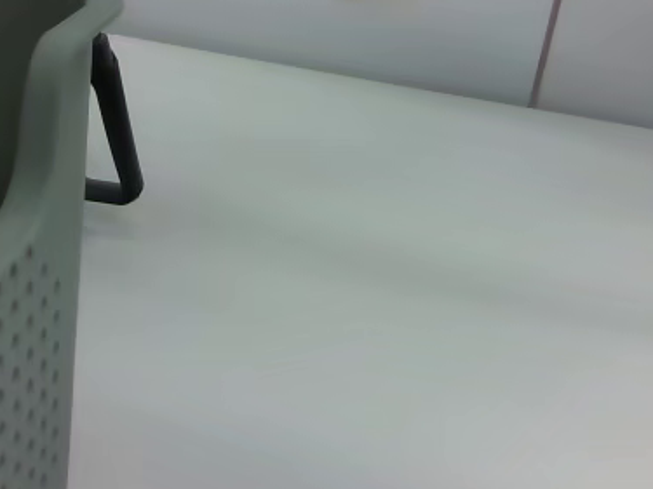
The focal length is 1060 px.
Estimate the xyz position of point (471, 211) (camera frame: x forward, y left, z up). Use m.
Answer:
(0.665, -0.089, 0.020)

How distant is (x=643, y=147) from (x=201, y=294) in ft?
1.361

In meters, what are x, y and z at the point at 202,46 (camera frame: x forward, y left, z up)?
(0.903, 0.105, 0.169)

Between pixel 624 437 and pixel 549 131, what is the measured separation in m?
0.380

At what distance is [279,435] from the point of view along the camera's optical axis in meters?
0.436

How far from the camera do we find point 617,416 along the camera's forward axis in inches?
19.19

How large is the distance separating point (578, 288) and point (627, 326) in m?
0.040

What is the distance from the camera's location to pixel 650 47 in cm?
83.8

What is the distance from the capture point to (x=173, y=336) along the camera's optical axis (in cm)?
49.2

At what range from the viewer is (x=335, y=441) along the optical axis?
1.442 ft

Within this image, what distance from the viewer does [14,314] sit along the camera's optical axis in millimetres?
257

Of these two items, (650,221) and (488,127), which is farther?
(488,127)

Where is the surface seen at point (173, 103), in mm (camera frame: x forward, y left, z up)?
(765, 111, 102)

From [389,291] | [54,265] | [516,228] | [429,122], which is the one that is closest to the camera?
[54,265]

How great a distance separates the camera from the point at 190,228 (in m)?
0.592

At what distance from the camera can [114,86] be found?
528mm

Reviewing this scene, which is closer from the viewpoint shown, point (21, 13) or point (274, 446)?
point (21, 13)

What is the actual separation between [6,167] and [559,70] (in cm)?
60.8

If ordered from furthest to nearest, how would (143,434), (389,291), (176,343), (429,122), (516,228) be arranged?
(429,122) > (516,228) > (389,291) > (176,343) > (143,434)

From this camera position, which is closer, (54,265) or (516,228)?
(54,265)

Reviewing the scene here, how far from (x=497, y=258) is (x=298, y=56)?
0.347 metres

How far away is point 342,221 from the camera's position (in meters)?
0.625

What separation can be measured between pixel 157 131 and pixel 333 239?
179 millimetres
